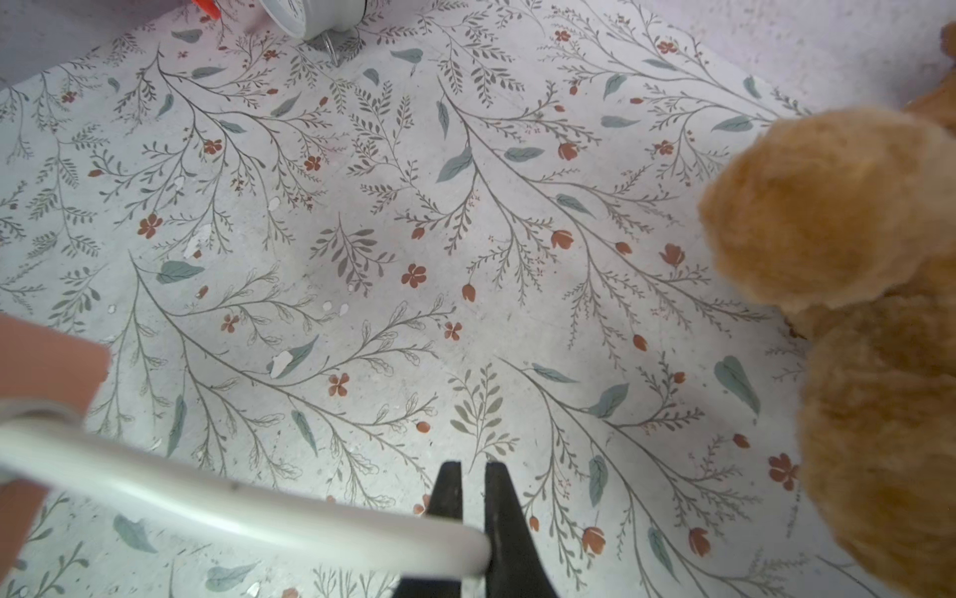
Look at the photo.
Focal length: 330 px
Estimate the sideways and vertical offset of the brown teddy bear at pixel (828, 213) from the gripper's line of sight.
right: 4.0 in and up: 2.5 in
If we only count the gripper's forward direction, how far is the brown teddy bear at pixel (828, 213) from the fingertips?
1.3 in
